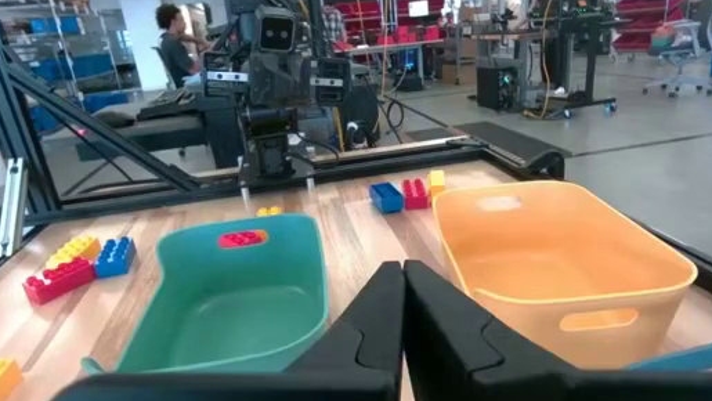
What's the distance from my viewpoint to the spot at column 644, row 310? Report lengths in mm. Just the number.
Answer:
272
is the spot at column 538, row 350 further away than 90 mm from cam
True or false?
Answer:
false
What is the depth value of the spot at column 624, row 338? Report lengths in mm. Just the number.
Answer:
279
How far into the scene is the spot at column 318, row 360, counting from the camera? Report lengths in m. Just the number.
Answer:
0.061
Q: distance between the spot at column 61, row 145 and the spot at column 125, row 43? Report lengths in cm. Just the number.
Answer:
400.1
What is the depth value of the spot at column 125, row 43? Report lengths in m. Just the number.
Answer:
4.653
